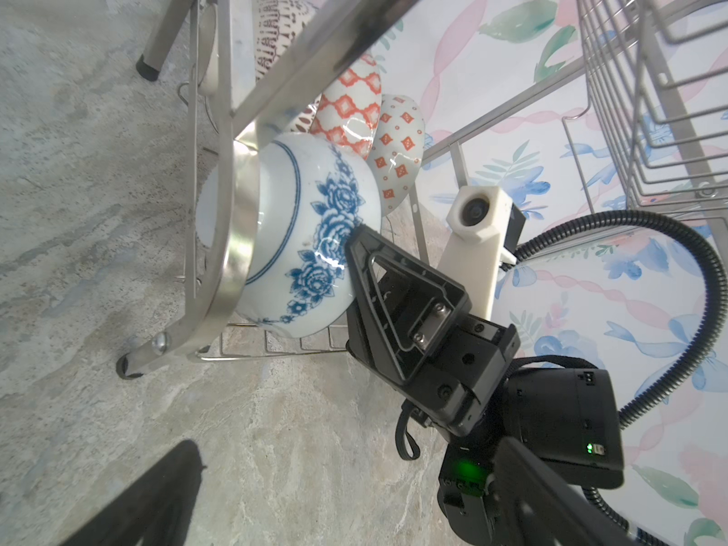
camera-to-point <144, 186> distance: 9.0 in
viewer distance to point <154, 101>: 9.9 in
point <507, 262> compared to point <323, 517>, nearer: Point <507, 262>
